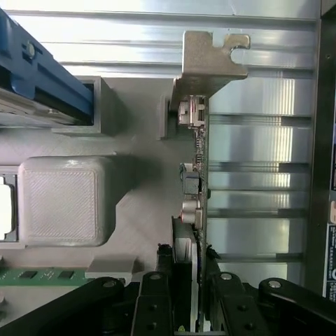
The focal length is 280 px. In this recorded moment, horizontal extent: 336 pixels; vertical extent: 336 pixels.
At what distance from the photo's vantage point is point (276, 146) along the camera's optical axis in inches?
9.12

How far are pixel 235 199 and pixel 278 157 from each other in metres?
0.052

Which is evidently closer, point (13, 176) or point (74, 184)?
point (74, 184)

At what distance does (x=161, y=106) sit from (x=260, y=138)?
96 mm

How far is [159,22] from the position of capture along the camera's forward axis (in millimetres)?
225

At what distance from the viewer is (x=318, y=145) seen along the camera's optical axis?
215mm

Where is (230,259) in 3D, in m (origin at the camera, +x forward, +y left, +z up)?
(0.237, -0.054, -0.079)

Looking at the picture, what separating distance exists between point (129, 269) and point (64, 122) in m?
0.119

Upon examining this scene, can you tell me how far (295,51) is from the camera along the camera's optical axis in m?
0.227

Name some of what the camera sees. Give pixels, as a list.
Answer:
- upright gpu (196, 161)

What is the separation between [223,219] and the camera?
0.773ft

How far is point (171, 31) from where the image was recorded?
22.5cm

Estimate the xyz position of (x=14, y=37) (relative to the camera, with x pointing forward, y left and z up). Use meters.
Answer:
(0.086, 0.048, 0.041)

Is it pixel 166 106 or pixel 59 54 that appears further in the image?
pixel 59 54

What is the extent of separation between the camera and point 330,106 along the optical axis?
212 mm

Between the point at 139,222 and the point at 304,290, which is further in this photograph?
the point at 139,222

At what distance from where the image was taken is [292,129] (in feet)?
0.757

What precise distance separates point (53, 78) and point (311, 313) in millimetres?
134
